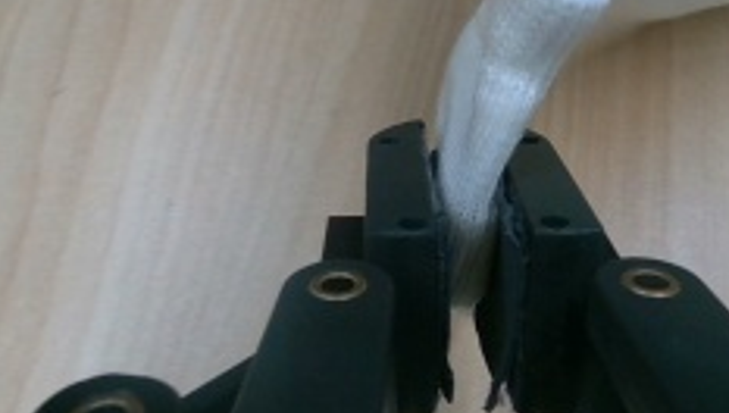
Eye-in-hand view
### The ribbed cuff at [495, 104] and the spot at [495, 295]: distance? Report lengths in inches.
1.0 inches

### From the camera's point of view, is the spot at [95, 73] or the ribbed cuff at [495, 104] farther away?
the spot at [95, 73]

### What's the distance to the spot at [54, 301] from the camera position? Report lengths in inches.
6.0 inches

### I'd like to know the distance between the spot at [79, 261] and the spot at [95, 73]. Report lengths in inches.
2.1 inches

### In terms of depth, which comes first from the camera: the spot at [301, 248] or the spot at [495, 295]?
the spot at [495, 295]

